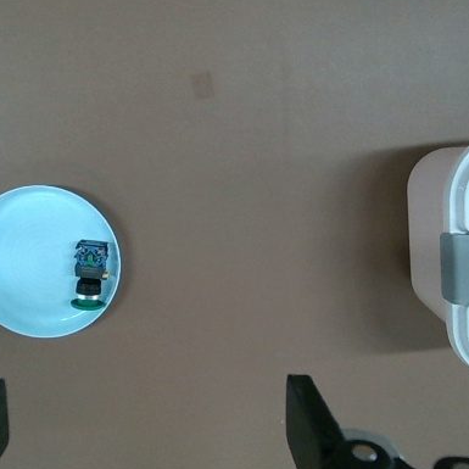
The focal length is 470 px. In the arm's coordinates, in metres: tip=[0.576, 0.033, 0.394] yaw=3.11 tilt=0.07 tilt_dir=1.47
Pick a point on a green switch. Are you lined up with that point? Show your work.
Green switch: at (90, 272)
Going straight down, the gripper lands at: (172, 205)
Error right in the picture ≈ -0.094 m
Error up in the picture ≈ -0.070 m
Picture right, in the arm's axes = (cos(yaw), sin(yaw)) = (cos(3.11), sin(3.11)) = (-1.000, 0.032)
Picture up, in the arm's axes = (-sin(yaw), cos(yaw)) = (-0.032, -1.000)
Move = error right × picture right + error up × picture up = -0.094 × (-1.000, 0.032) + (-0.070) × (-0.032, -1.000) = (0.096, 0.067) m
Goal = tip + move = (0.576, 0.033) + (0.096, 0.067) = (0.672, 0.100) m
Length of the move = √(0.096² + 0.067²) = 0.117 m
Lined up (within 0.02 m)? 0.117 ≥ 0.02, so no
